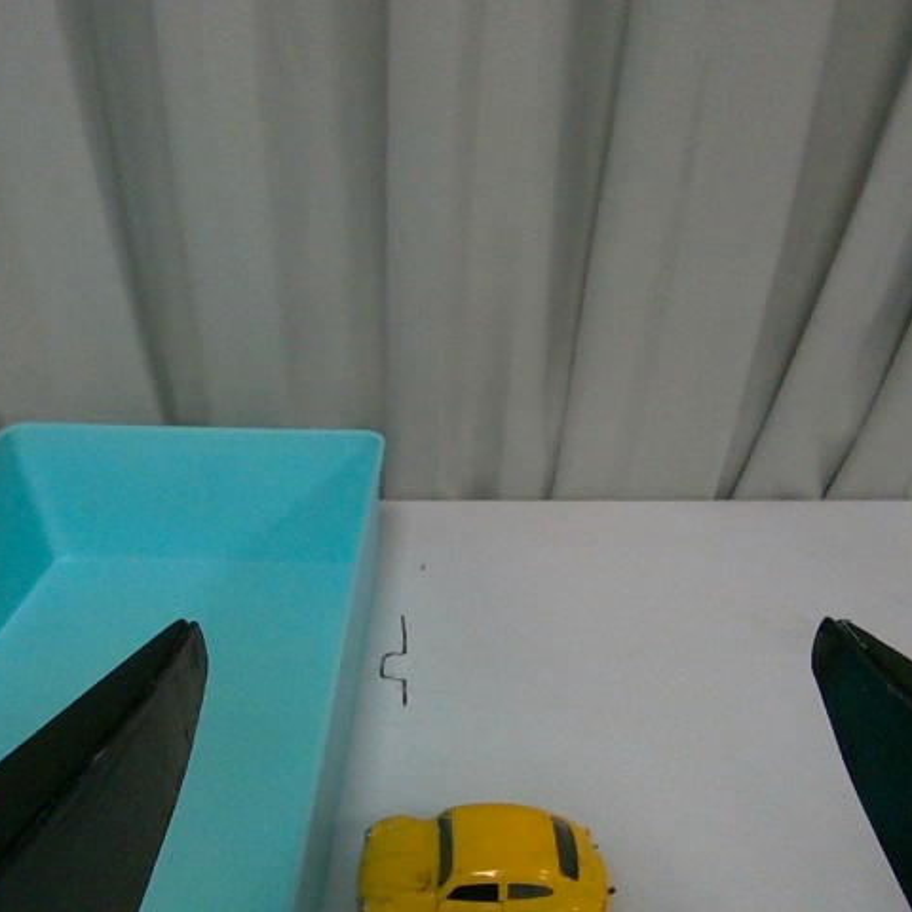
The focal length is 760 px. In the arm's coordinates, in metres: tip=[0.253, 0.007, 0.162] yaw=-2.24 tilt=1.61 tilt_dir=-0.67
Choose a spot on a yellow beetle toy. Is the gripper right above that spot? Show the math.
Yellow beetle toy: at (485, 859)
Spot straight below the gripper: below the picture
Gap right in the picture ≈ 0.017 m
Gap up in the picture ≈ 0.112 m
Picture right, in the arm's axes = (cos(yaw), sin(yaw)) = (cos(-2.24), sin(-2.24)) = (-0.620, -0.784)
Picture up, in the arm's axes = (-sin(yaw), cos(yaw)) = (0.784, -0.620)
Move = gap right × picture right + gap up × picture up = 0.017 × (-0.620, -0.784) + 0.112 × (0.784, -0.620) = (0.077, -0.083) m
Goal = tip + move = (0.253, 0.007) + (0.077, -0.083) = (0.330, -0.076) m
Length of the move = √(0.077² + (-0.083)²) = 0.113 m
Lined up (within 0.02 m)? 0.113 ≥ 0.02, so no
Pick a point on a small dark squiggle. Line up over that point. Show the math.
Small dark squiggle: at (399, 662)
Spot straight below the gripper: below the picture
Gap right in the picture ≈ -0.022 m
Gap up in the picture ≈ 0.261 m
Picture right, in the arm's axes = (cos(yaw), sin(yaw)) = (cos(-2.24), sin(-2.24)) = (-0.620, -0.784)
Picture up, in the arm's axes = (-sin(yaw), cos(yaw)) = (0.784, -0.620)
Move = gap right × picture right + gap up × picture up = -0.022 × (-0.620, -0.784) + 0.261 × (0.784, -0.620) = (0.218, -0.145) m
Goal = tip + move = (0.253, 0.007) + (0.218, -0.145) = (0.471, -0.138) m
Length of the move = √(0.218² + (-0.145)²) = 0.262 m
Lined up already (within 0.02 m)? 0.262 ≥ 0.02, so no
